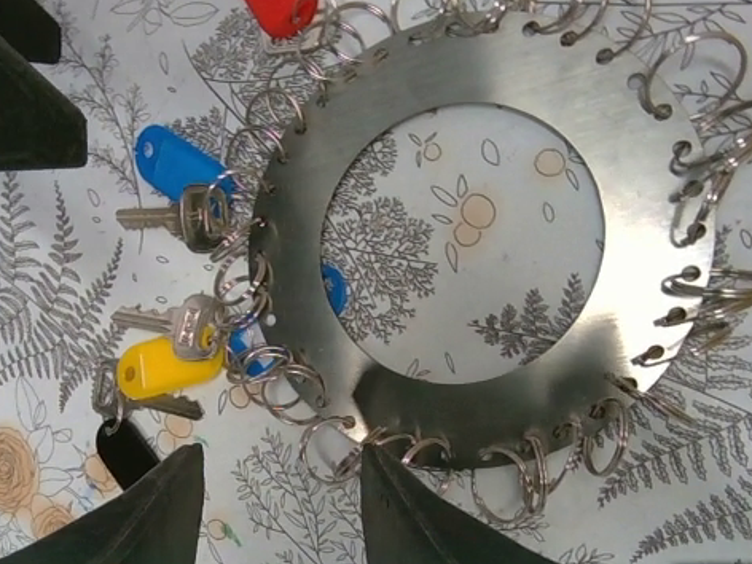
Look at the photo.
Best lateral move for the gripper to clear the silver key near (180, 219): right.
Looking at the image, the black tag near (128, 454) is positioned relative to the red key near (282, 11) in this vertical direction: down.
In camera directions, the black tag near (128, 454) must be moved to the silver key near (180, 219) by 2.4 cm right, 9.0 cm up and 1.6 cm back.
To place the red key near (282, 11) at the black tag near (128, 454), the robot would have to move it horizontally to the left in the image.
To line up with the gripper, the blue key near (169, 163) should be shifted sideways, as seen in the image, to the right.
